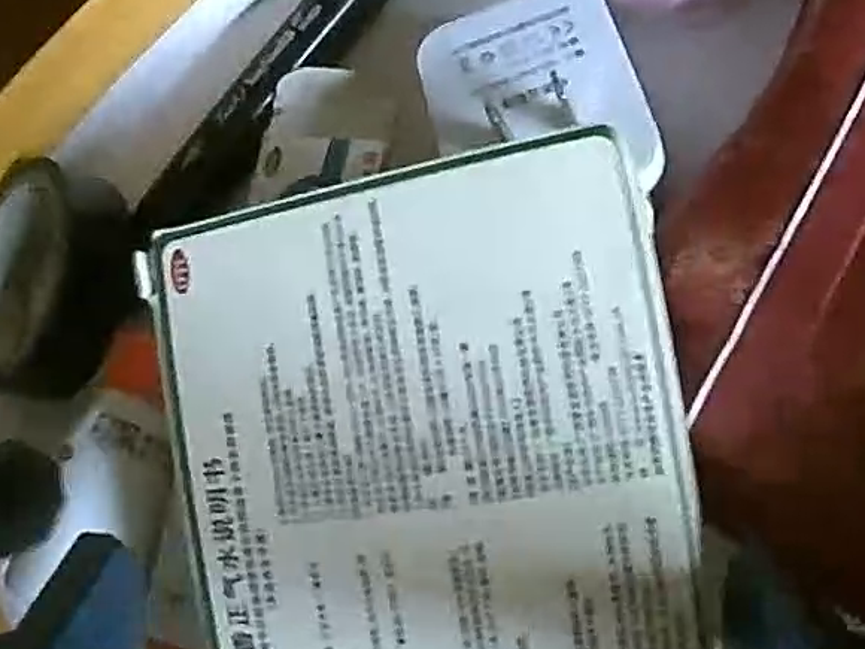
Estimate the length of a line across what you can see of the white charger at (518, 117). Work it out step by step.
True size ≈ 4.1 cm
Endpoints: (439, 148), (635, 73)
Size in the image = √((635 - 439)² + (148 - 73)²) = 210 px
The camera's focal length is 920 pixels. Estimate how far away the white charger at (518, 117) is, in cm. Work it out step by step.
Depth = focal length × true size / size in the image = 920 × 4.1 / 210 = 18.0 cm
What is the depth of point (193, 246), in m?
0.136
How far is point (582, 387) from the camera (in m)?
0.121
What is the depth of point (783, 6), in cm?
16.8
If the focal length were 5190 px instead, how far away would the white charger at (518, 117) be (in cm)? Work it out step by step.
Depth = focal length × true size / size in the image = 5190 × 4.1 / 210 = 101.3 cm
